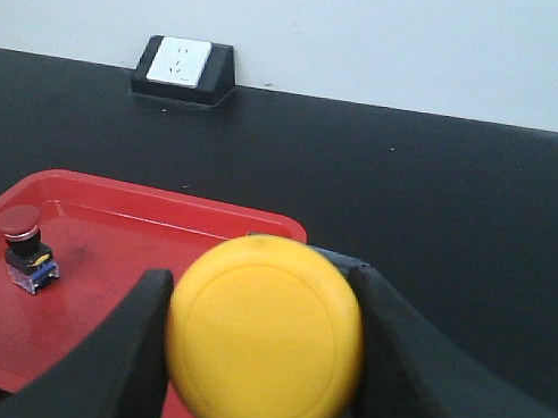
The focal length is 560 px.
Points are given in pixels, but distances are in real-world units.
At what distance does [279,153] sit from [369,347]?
0.646 metres

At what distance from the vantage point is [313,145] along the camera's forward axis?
0.764m

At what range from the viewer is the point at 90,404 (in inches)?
2.80

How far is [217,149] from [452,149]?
31.7cm

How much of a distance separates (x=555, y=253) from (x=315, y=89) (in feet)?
1.440

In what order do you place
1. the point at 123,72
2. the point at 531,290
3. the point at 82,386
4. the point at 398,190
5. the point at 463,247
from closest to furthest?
1. the point at 82,386
2. the point at 531,290
3. the point at 463,247
4. the point at 398,190
5. the point at 123,72

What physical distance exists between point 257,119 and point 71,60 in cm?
41.3

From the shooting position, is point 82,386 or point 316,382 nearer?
point 82,386

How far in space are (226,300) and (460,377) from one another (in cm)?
4.2

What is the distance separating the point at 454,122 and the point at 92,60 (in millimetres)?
631

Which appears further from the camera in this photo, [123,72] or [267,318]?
[123,72]

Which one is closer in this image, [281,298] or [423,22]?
[281,298]

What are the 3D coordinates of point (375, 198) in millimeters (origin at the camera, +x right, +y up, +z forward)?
(113, 13, 666)

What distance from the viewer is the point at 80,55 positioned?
99.5 cm

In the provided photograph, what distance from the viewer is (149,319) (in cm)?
9.6

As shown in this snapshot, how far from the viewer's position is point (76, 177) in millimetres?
629

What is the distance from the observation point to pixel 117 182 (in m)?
0.622

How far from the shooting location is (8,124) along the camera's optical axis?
797mm

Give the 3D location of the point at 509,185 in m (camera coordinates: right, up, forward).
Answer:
(0.279, 0.029, 0.695)

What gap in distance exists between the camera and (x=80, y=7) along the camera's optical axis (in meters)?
0.938

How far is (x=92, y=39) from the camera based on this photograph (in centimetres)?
96.8

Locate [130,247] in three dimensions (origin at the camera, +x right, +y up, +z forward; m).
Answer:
(-0.153, -0.039, 0.579)

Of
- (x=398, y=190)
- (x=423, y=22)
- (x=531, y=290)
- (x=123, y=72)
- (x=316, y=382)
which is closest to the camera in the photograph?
(x=316, y=382)
